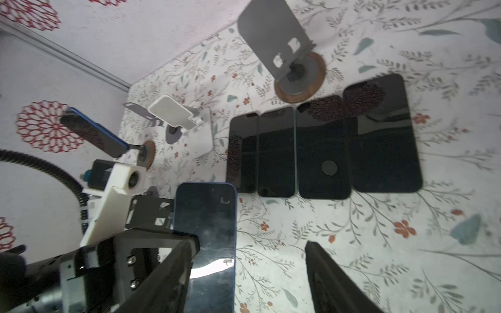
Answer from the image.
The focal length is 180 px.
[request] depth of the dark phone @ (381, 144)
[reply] 8.8 in.
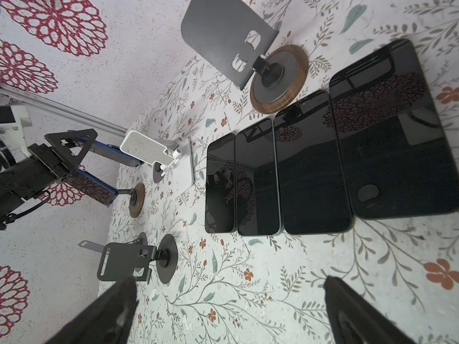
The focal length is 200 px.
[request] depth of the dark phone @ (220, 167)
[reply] 13.0 in.
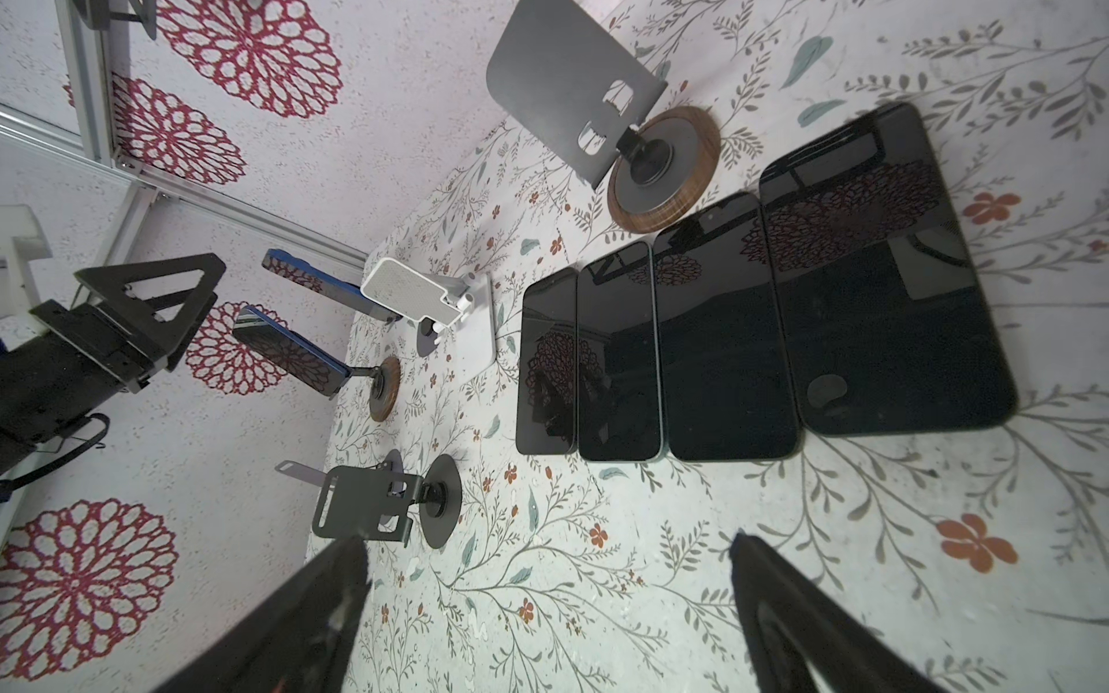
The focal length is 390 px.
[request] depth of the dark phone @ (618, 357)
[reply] 10.9 in.
